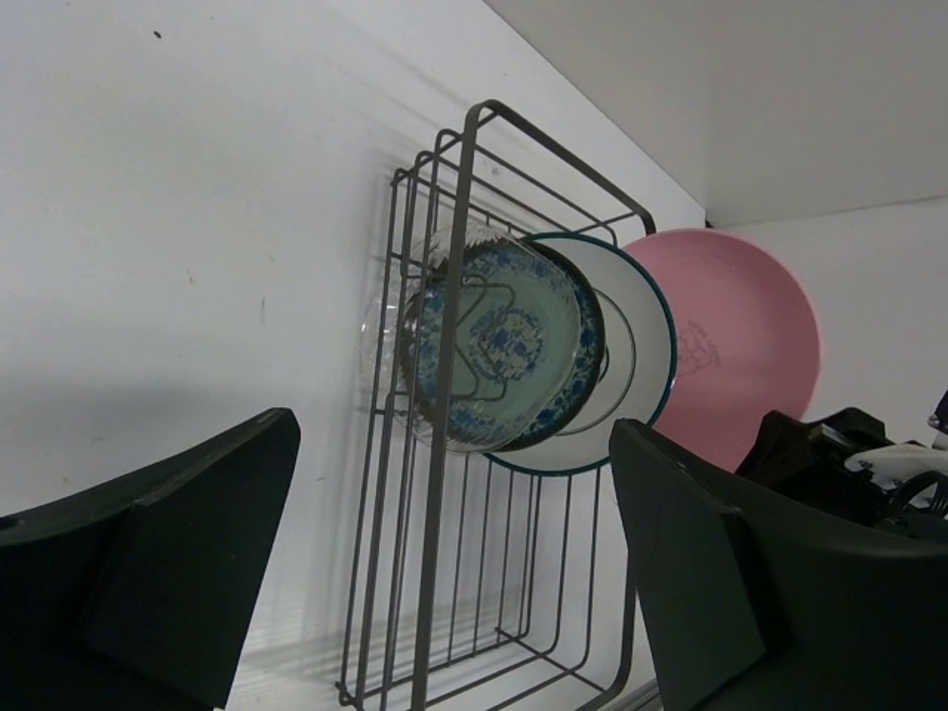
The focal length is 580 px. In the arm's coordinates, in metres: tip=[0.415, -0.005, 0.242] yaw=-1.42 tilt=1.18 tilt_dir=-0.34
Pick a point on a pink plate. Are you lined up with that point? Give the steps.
Pink plate: pixel (745, 319)
Where the gripper would land, going straight down: (127, 410)
Gap right in the image ≈ 0.361 m
Gap up in the image ≈ 0.072 m
Image right, in the arm's axes = (cos(yaw), sin(yaw)) = (cos(-1.42), sin(-1.42)) = (0.150, -0.989)
Image up, in the arm's axes = (-sin(yaw), cos(yaw)) = (0.989, 0.150)
Move = gap right × image right + gap up × image up = 0.361 × (0.150, -0.989) + 0.072 × (0.989, 0.150) = (0.125, -0.346) m
New position = tip + move = (0.415, -0.005) + (0.125, -0.346) = (0.540, -0.351) m
Distance to move = √(0.125² + (-0.346)²) = 0.368 m
Lined up (within 0.02 m)? 0.368 ≥ 0.02, so no
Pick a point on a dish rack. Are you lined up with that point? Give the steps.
Dish rack: pixel (489, 569)
Where the gripper would land, going straight down: (127, 410)
Gap right in the image ≈ 0.299 m
Gap up in the image ≈ -0.143 m
Image right, in the arm's axes = (cos(yaw), sin(yaw)) = (cos(-1.42), sin(-1.42)) = (0.150, -0.989)
Image up, in the arm's axes = (-sin(yaw), cos(yaw)) = (0.989, 0.150)
Move = gap right × image right + gap up × image up = 0.299 × (0.150, -0.989) + (-0.143) × (0.989, 0.150) = (-0.097, -0.317) m
New position = tip + move = (0.415, -0.005) + (-0.097, -0.317) = (0.318, -0.322) m
Distance to move = √((-0.097)² + (-0.317)²) = 0.332 m
Lined up (within 0.02 m)? 0.332 ≥ 0.02, so no
